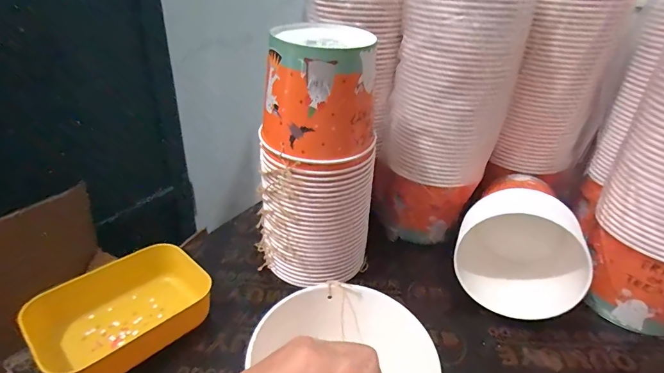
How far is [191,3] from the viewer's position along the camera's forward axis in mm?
1013

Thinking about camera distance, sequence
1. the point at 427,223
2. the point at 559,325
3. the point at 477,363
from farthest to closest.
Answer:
the point at 427,223 → the point at 559,325 → the point at 477,363

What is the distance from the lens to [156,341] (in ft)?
1.43

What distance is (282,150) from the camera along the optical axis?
475 mm

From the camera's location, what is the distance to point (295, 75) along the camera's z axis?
16.59 inches

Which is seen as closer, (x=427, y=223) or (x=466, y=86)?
(x=466, y=86)

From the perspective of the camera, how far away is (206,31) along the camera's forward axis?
1160mm

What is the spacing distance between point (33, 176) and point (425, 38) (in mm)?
468

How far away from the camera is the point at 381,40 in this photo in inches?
22.01

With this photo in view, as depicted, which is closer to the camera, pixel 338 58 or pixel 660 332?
pixel 338 58

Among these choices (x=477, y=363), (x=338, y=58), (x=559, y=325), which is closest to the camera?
(x=338, y=58)

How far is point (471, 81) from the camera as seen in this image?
20.15 inches

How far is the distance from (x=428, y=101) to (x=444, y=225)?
230 mm

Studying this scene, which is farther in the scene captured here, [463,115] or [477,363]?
[463,115]

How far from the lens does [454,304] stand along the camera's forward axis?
1.851 feet

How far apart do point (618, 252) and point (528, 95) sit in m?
0.26

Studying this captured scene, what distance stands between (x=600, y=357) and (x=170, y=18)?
3.940 ft

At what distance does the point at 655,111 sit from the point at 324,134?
407 mm

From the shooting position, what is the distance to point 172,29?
1.07 m

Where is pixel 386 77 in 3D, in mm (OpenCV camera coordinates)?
(88, -174, 594)

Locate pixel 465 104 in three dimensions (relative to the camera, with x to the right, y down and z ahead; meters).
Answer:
(0.190, -0.116, 0.529)

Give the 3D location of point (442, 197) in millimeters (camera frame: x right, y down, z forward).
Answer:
(184, 18, 619)

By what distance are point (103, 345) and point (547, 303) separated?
59.0 cm
